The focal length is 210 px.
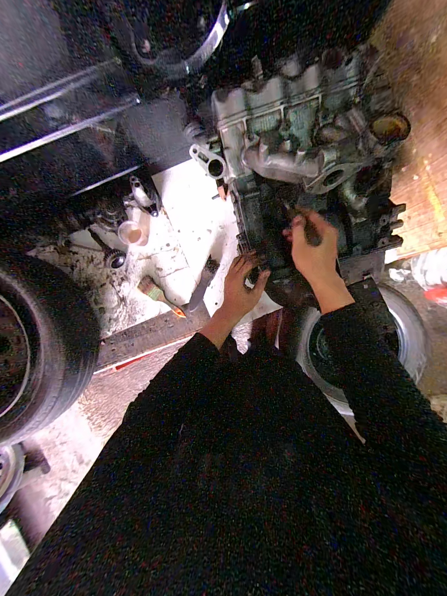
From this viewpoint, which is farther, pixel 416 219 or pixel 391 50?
pixel 416 219

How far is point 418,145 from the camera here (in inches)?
19.87

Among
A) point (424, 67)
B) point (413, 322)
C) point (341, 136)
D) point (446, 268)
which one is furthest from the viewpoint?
point (446, 268)

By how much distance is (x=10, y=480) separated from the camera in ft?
4.330

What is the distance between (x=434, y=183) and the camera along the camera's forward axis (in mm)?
505

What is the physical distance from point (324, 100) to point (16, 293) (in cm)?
80.0

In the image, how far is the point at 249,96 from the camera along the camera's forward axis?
38.2 centimetres

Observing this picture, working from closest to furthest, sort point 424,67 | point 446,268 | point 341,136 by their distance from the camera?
1. point 341,136
2. point 424,67
3. point 446,268

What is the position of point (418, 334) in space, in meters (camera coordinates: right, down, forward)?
(0.764, 0.143, 0.839)

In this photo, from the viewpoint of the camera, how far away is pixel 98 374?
1.304 meters

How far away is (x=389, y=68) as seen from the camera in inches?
18.96

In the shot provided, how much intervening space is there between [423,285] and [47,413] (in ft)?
6.043

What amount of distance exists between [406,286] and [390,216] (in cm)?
116.5

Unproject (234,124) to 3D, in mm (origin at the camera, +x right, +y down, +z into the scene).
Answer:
(20, -328, 403)

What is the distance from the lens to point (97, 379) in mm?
1333

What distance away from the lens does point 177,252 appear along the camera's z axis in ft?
2.310

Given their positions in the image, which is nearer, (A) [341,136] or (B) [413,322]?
(A) [341,136]

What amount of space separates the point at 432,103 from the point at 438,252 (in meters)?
1.042

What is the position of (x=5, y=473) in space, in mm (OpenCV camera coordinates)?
(-1326, 1066, 1300)

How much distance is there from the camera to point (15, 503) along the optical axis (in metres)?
1.373

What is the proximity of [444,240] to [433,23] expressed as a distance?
0.426 meters

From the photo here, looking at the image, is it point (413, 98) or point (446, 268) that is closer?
point (413, 98)

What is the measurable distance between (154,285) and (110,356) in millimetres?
284
